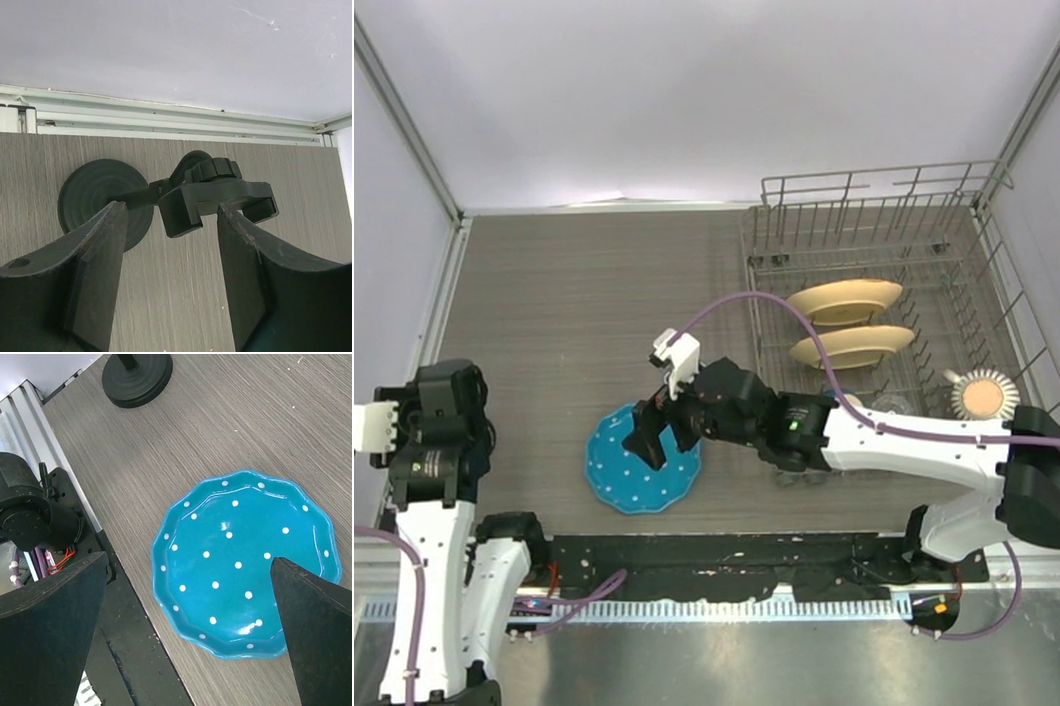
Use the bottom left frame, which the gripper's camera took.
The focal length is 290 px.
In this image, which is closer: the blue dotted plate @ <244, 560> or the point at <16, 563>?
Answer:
the blue dotted plate @ <244, 560>
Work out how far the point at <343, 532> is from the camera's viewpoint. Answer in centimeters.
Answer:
28.5 centimeters
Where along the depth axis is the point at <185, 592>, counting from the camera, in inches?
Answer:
12.6 inches
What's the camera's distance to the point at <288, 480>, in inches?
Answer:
11.5 inches
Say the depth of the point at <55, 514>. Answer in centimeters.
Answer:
34.3 centimeters
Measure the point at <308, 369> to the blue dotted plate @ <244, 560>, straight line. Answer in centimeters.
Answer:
24.7 centimeters
